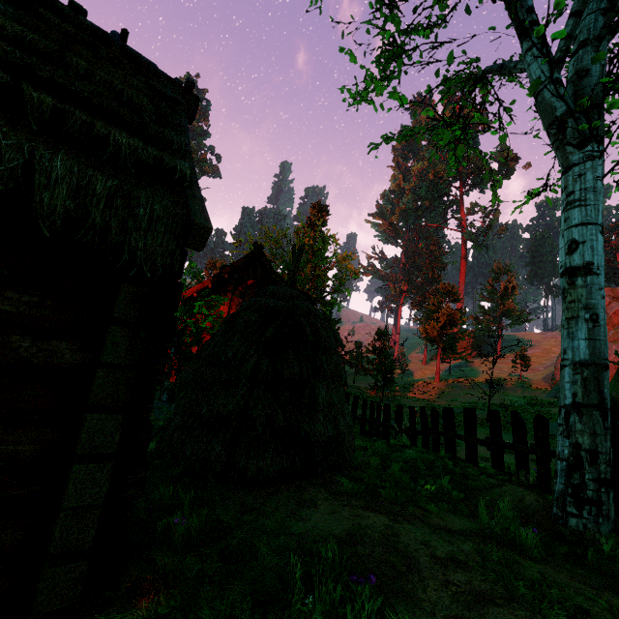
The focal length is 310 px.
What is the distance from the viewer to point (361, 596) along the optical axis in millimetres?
2158

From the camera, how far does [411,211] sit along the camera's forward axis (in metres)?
67.8

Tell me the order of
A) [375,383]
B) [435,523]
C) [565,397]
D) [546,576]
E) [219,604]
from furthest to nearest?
[375,383], [565,397], [435,523], [546,576], [219,604]

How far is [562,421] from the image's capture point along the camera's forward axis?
4586 mm

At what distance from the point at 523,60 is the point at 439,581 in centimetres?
808

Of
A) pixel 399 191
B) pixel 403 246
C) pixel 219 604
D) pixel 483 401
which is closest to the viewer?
pixel 219 604

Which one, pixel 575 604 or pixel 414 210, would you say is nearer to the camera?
pixel 575 604

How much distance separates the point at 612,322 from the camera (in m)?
30.0

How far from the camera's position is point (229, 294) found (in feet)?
56.5

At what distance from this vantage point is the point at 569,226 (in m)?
4.93

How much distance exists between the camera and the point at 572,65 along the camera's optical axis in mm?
5621

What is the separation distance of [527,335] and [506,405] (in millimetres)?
52558

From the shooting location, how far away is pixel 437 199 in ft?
218

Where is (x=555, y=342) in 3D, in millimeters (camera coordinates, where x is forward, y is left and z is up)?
(55188, -43891, -5950)

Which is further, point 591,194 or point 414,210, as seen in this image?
point 414,210

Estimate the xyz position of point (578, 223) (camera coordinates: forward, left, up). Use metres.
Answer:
(4.82, -4.20, 1.33)

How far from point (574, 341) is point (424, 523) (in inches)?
138

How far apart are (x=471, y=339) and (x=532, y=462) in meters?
52.0

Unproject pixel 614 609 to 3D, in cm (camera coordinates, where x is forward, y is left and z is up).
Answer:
(238, -234, -231)

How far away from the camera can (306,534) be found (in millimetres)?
3031

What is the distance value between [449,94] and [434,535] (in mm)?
10612

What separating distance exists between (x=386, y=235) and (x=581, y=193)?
7379 centimetres

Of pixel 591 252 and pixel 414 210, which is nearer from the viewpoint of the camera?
pixel 591 252
